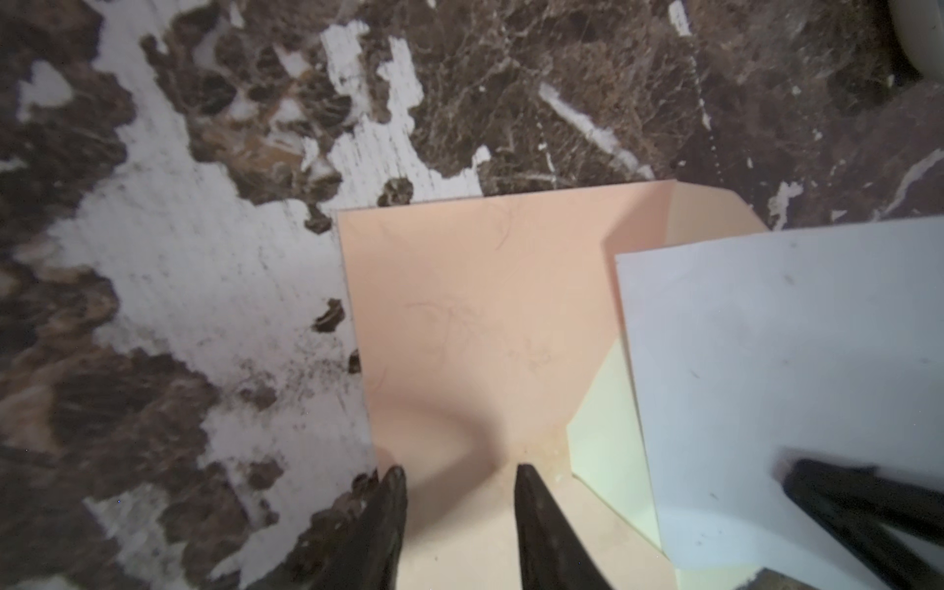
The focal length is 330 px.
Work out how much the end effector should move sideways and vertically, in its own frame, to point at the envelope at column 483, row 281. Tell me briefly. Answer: Go 0.008 meters right and 0.047 meters up.
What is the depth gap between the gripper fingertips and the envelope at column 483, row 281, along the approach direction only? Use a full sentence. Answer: The forward offset of the envelope at column 483, row 281 from the gripper's fingertips along the tool axis is 0.028 meters.
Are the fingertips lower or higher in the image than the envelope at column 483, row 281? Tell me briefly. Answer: In the image, the fingertips appear lower than the envelope at column 483, row 281.
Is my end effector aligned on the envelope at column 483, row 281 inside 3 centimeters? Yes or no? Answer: No.
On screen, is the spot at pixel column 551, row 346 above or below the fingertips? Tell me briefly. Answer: In the photo, the spot at pixel column 551, row 346 is above the fingertips.
